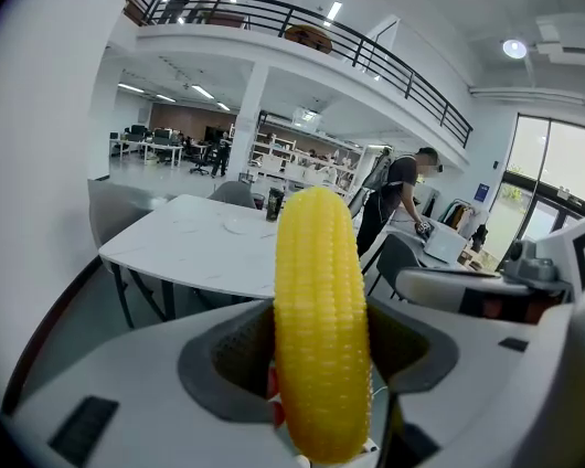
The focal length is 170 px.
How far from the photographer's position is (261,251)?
0.710m

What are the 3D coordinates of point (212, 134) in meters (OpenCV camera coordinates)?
(-3.112, -3.644, 5.418)

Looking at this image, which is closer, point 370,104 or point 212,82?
point 370,104

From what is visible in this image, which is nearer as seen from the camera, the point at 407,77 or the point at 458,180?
the point at 407,77

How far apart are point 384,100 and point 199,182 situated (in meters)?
4.875

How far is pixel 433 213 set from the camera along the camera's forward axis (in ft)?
12.122

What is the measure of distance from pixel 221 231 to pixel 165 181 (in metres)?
4.462

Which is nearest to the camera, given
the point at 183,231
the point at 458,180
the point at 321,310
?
the point at 321,310

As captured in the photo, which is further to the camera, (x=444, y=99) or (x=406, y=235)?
(x=444, y=99)

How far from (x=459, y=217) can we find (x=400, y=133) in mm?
2612

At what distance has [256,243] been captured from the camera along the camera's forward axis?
2.463 ft

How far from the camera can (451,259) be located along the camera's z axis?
103.0 centimetres

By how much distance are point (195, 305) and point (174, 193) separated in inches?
125.69

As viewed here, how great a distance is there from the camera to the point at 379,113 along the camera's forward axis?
2233mm

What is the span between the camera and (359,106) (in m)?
2.365

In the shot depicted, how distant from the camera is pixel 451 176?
10.356 ft

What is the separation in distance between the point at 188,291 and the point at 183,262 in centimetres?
88.4

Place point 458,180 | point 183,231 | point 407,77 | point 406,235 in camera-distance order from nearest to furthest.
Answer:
1. point 183,231
2. point 406,235
3. point 407,77
4. point 458,180

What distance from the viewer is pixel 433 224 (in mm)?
1228

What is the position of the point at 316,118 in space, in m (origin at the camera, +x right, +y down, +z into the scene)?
(0.341, -1.867, 2.306)

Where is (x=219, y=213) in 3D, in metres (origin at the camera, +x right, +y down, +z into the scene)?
(-0.413, -0.109, 0.910)

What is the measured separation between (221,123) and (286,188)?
4.718 m

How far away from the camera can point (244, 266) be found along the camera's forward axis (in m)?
0.599
